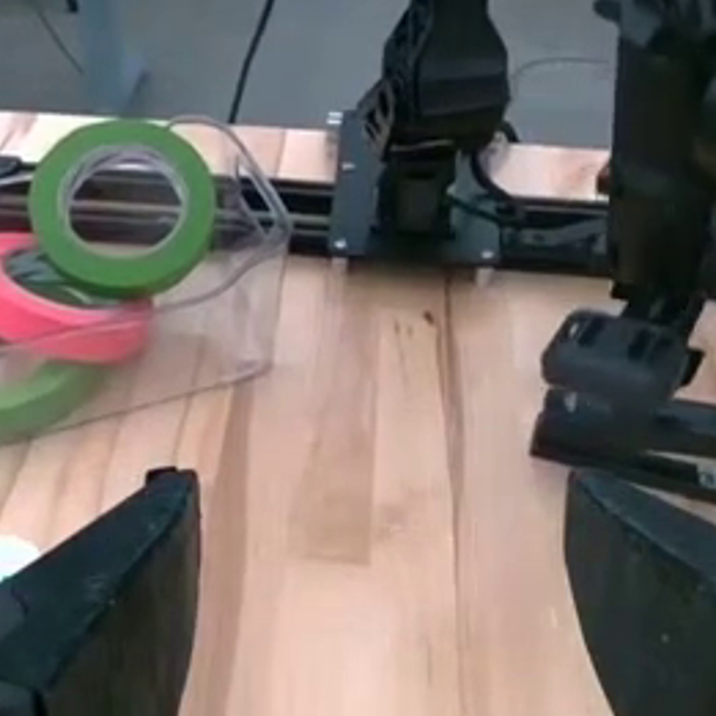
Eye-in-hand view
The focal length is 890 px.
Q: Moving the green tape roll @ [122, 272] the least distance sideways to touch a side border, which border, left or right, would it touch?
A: left
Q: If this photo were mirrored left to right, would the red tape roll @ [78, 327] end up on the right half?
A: yes
